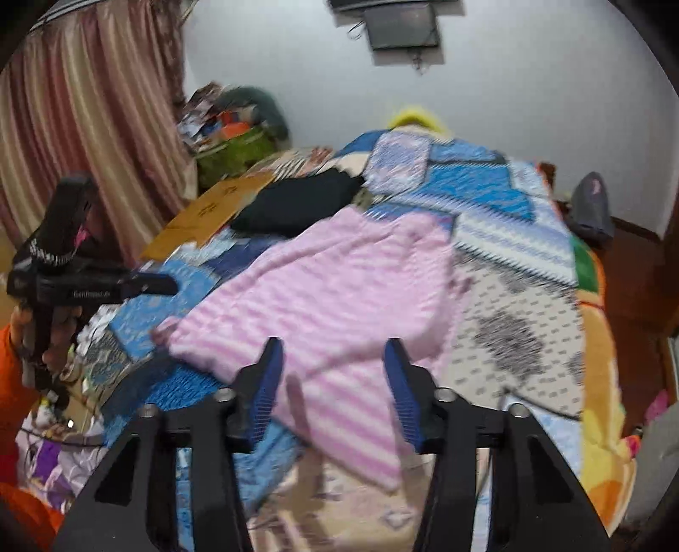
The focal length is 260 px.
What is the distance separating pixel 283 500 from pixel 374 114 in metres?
1.736

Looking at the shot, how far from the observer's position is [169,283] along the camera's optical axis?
0.213 meters

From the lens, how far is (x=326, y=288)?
25.4 cm

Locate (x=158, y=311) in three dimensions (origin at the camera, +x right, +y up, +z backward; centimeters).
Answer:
(-29.0, -4.7, -37.1)

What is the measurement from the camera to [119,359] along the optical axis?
0.302 m

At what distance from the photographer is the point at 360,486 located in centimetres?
12.9

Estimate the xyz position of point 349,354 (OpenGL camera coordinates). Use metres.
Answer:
(0.013, -0.050, -0.178)

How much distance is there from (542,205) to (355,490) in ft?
1.813

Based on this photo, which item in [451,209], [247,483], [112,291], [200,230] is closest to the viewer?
[247,483]

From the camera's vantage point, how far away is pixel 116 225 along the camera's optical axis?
1190 mm

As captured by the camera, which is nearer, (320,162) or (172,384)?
(172,384)

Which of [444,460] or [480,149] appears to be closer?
[444,460]

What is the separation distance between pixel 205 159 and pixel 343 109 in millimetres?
1007

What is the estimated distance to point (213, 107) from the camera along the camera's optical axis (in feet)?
4.863

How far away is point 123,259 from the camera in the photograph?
1.257 metres

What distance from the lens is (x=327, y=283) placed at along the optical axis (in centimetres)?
26.1

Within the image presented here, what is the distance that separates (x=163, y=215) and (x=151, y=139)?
0.569m
